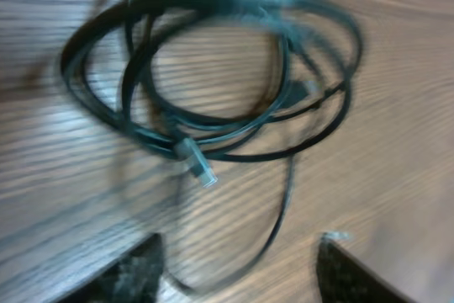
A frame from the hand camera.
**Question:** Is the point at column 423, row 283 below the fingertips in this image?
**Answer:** Yes.

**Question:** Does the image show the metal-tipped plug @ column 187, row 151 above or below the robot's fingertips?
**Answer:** The metal-tipped plug @ column 187, row 151 appears above the robot's fingertips in the image.

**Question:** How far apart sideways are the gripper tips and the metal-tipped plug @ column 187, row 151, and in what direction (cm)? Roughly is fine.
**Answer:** It comes to 3 cm to the left.

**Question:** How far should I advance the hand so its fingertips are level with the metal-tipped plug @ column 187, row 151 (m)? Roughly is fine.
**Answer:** Roughly 0.07 m.

